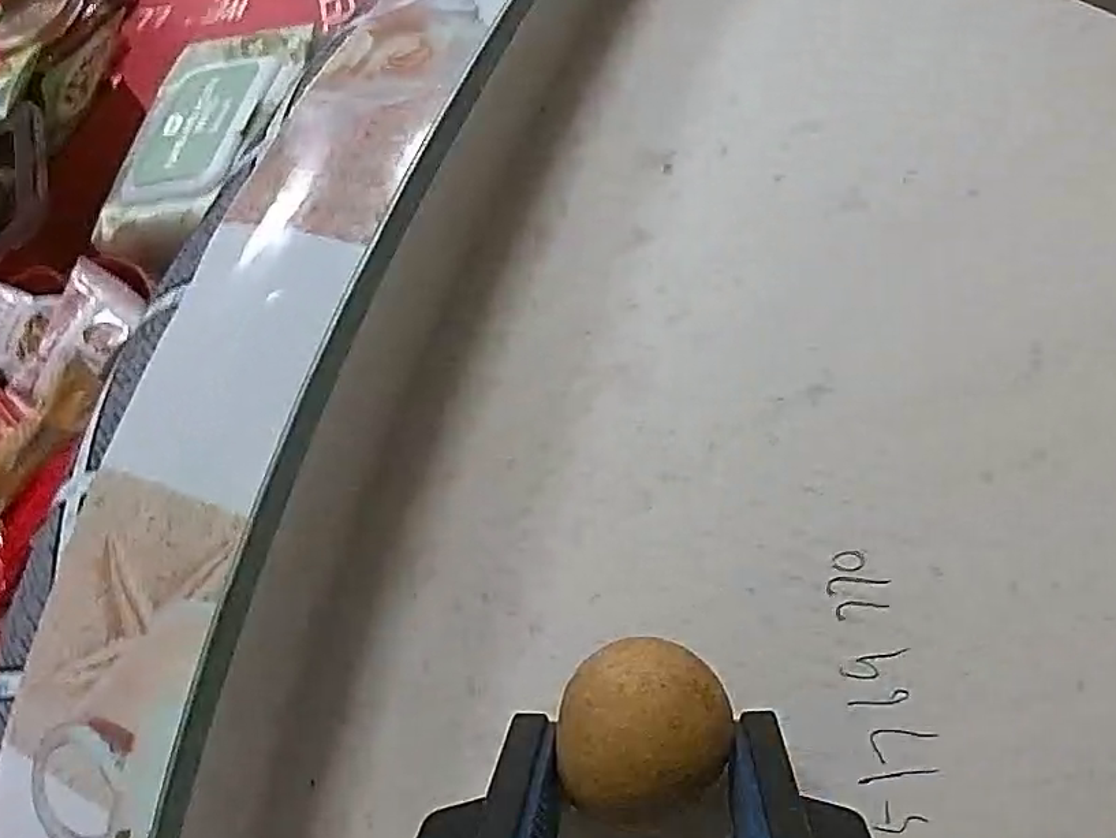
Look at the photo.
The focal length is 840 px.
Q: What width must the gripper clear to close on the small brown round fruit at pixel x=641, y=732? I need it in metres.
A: 0.024
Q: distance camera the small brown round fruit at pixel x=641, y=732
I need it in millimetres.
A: 108
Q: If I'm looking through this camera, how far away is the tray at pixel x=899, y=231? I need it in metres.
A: 0.159
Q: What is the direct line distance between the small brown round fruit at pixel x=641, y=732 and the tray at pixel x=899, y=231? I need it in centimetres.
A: 11.3
